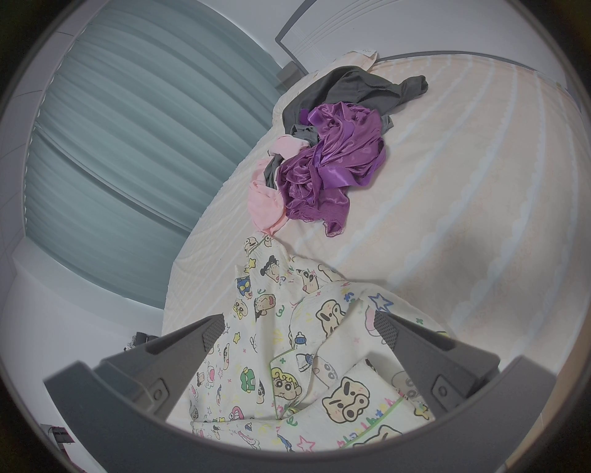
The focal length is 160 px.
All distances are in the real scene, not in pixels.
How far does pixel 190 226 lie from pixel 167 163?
0.65 meters

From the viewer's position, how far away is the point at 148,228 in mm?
1248

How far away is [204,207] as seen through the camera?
1.40m

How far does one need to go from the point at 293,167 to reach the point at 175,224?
159.4cm

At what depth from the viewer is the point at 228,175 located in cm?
133.3

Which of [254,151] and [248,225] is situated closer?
[248,225]

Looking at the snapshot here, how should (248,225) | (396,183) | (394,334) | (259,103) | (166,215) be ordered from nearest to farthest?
(394,334), (396,183), (248,225), (259,103), (166,215)

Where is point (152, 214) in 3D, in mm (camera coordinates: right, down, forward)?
(-1374, -216, 1205)

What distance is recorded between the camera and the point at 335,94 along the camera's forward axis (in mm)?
314

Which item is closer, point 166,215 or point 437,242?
point 437,242

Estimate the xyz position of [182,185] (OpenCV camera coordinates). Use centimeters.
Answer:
(-100.8, -46.1, 121.0)

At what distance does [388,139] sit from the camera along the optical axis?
253 millimetres

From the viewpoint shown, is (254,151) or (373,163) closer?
(373,163)

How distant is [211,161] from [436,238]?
5.014ft

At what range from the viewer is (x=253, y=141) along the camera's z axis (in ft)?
4.10

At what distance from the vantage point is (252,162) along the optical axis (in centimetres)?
80.1

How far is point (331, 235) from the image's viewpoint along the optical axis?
0.25m

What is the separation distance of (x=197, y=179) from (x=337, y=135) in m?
1.41

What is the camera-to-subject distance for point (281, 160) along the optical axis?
13.08 inches

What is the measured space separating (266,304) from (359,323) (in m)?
0.15

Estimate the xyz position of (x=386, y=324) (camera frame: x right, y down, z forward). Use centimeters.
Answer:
(4.9, 4.7, 7.2)

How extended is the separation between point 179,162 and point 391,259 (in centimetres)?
157.9

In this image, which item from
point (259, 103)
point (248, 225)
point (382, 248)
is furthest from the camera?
point (259, 103)
